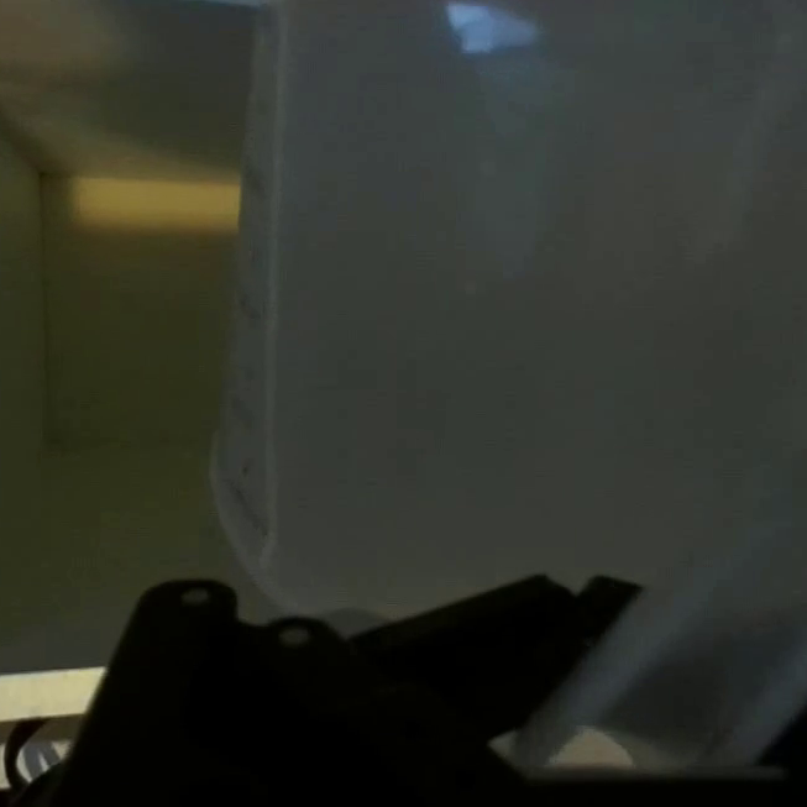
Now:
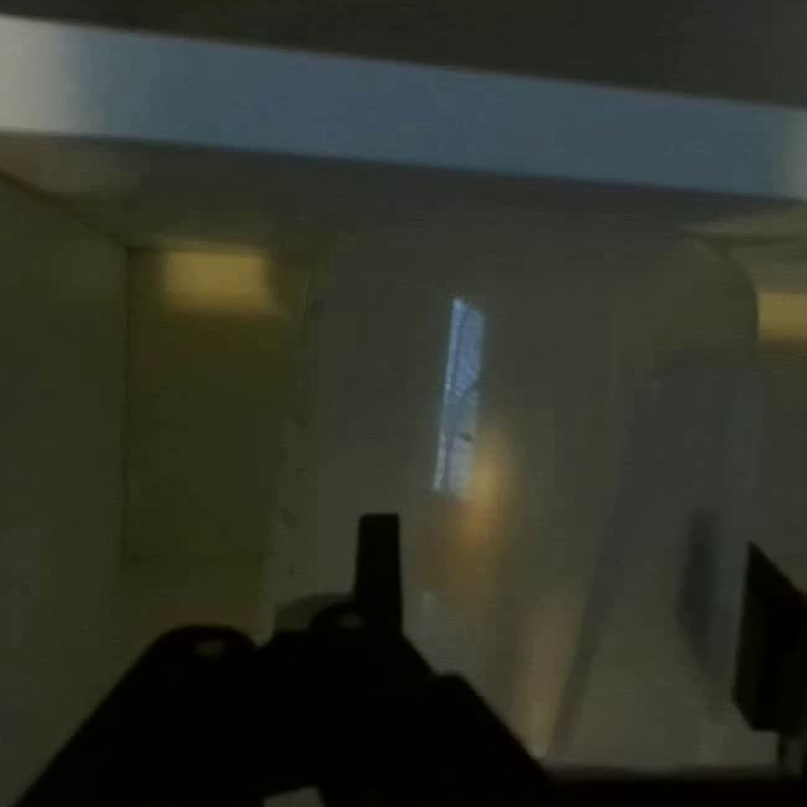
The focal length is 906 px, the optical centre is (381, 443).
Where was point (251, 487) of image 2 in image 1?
[158, 380]
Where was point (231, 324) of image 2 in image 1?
[134, 238]
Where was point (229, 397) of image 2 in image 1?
[135, 301]
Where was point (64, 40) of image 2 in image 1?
out of view
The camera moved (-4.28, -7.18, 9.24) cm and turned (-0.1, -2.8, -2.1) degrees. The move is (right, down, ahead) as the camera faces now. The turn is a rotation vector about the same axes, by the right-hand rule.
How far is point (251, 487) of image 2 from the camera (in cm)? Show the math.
In image 1: (158, 380)
Lens distortion: small
Without the rotation = (158, 380) rotated by (0.1, 2.8, 2.1) degrees = (207, 372)
Parallax in y = 372 - 487 = -115 px
Pixels from centre = 372 - 443 = -71 px
Depth = (focal length × move down - pixels from centre × move ahead) / parallax = (906 × (-7.18) - (-71) × 9.24) / (-115) = (-6505.08 - (-656.04)) / (-115) = -5849.04 / (-115) = 50.9 cm
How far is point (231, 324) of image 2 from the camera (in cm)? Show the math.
In image 1: (134, 238)
Lens distortion: small
Without the rotation = (134, 238) rotated by (0.1, 2.8, 2.1) degrees = (188, 231)
Parallax in y = 231 - 324 = -93 px
Pixels from centre = 231 - 443 = -212 px
Depth = (focal length × move down - pixels from centre × move ahead) / parallax = (906 × (-7.18) - (-212) × 9.24) / (-93) = (-6505.08 - (-1958.88)) / (-93) = -4546.2 / (-93) = 48.9 cm
